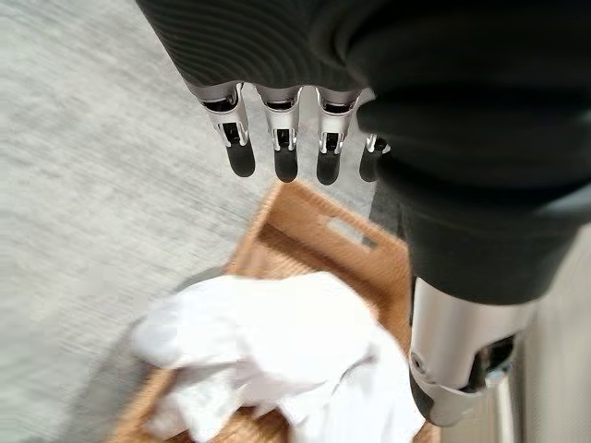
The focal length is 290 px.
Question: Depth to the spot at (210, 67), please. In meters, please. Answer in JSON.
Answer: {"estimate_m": 0.080}

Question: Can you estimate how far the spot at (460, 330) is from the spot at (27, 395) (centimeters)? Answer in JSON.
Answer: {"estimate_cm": 49.5}

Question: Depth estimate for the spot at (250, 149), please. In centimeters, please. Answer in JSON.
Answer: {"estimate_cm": 16.0}

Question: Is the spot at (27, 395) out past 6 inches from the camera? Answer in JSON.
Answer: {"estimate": true}

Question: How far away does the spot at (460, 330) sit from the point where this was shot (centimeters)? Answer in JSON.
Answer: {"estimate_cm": 6.9}

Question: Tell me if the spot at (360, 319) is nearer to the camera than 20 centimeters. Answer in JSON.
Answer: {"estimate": false}

